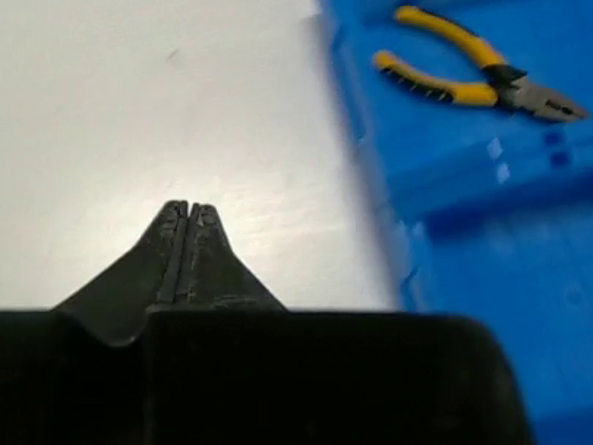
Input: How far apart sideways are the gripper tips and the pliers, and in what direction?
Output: 20 cm to the right
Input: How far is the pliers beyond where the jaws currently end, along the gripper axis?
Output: approx. 19 cm
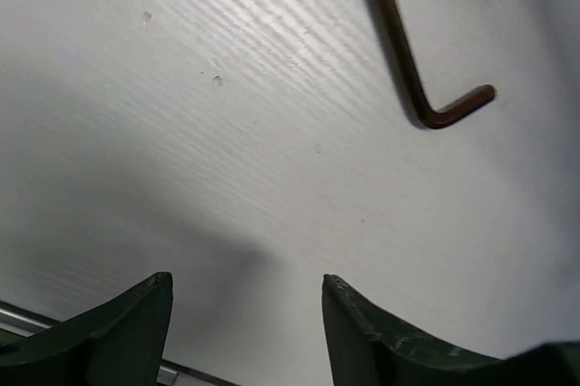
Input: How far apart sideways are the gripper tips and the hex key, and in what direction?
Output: 9 cm to the right
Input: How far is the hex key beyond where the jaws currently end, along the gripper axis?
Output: approx. 8 cm
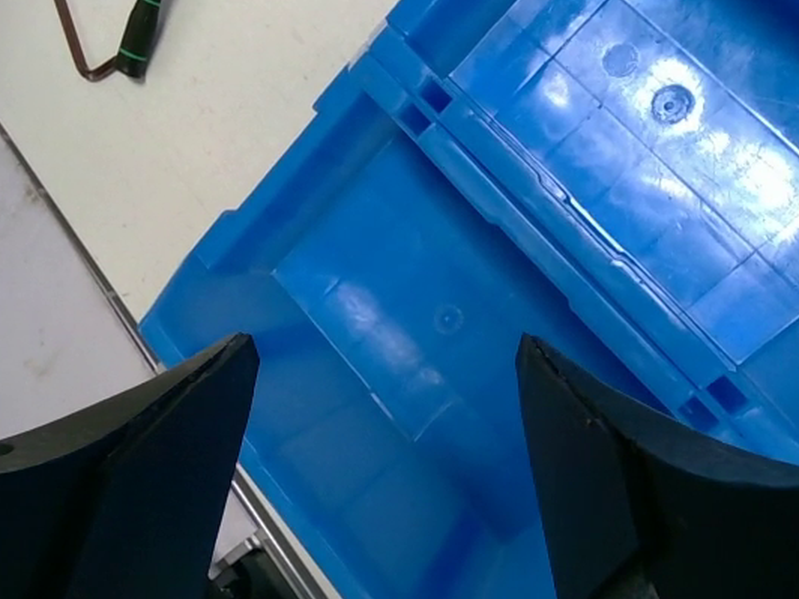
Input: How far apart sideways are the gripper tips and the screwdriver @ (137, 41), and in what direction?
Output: 17 cm to the left
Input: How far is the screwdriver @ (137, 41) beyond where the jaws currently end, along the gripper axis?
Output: approx. 27 cm
